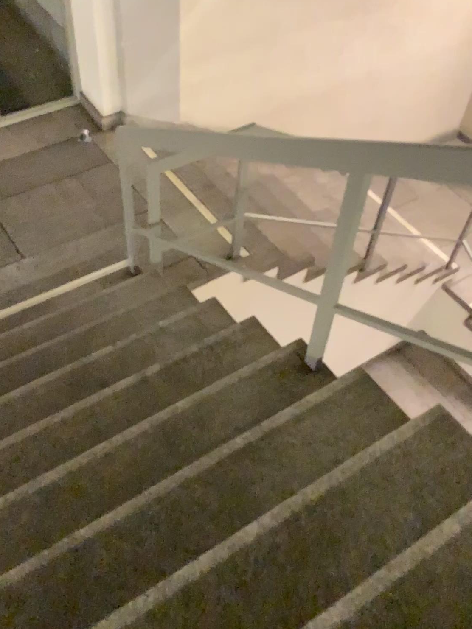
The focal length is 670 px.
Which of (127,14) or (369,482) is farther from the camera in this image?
(127,14)

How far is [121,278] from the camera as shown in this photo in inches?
146

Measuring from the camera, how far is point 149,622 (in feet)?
4.93

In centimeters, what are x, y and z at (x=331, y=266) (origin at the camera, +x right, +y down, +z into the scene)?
(28, -14, 196)

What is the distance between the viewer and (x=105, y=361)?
108 inches

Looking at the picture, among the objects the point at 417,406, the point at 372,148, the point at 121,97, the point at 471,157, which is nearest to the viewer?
the point at 471,157

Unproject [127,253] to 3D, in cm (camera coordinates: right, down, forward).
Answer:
(-56, -32, 345)

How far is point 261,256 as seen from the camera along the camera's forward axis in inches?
174

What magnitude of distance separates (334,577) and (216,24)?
4183mm

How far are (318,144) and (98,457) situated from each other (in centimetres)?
119

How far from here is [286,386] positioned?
90.6 inches

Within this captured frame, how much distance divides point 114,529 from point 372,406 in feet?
2.82

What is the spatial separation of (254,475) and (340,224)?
0.75 meters

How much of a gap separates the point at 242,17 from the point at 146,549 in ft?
13.7

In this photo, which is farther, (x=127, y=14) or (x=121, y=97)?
(x=121, y=97)

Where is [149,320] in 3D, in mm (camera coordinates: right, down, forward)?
(-394, 25, 3049)

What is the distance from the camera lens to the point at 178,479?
190cm

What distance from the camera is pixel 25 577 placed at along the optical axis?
1690 mm

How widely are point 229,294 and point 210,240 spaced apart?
15.4 inches

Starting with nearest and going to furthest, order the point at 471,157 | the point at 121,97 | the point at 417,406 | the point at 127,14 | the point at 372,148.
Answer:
the point at 471,157
the point at 372,148
the point at 417,406
the point at 127,14
the point at 121,97

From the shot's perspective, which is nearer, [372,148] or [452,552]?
[452,552]

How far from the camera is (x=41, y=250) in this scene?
13.1 feet

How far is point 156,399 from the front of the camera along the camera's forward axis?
7.79ft
